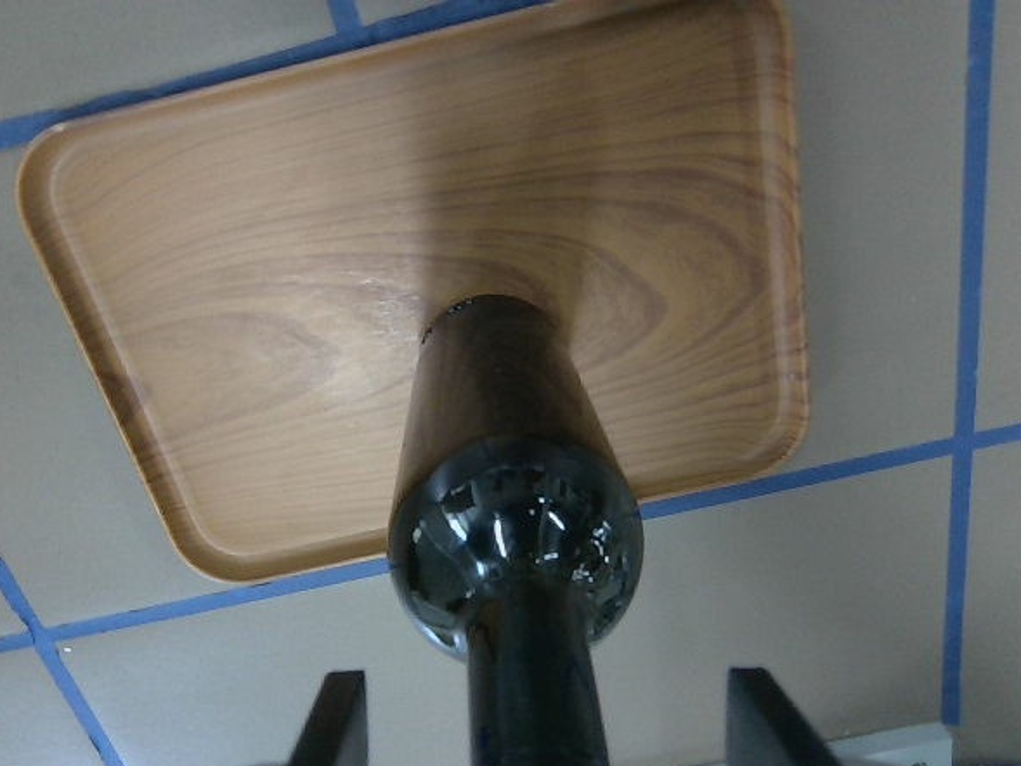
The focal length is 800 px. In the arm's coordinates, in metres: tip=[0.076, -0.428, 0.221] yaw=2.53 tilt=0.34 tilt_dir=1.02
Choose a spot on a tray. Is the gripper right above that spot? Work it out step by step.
Tray: at (252, 241)
Where the gripper would land: (496, 339)
Offset right in the picture ≈ -0.102 m
Offset up in the picture ≈ 0.046 m
Picture right, in the arm's axes = (cos(yaw), sin(yaw)) = (cos(2.53), sin(2.53)) = (-0.819, 0.574)
Picture up, in the arm's axes = (-sin(yaw), cos(yaw)) = (-0.574, -0.819)
Move = offset right × picture right + offset up × picture up = -0.102 × (-0.819, 0.574) + 0.046 × (-0.574, -0.819) = (0.057, -0.096) m
Goal = tip + move = (0.076, -0.428) + (0.057, -0.096) = (0.133, -0.524) m
Distance to move = √(0.057² + (-0.096)²) = 0.112 m
Lined up (within 0.02 m)? 0.112 ≥ 0.02, so no
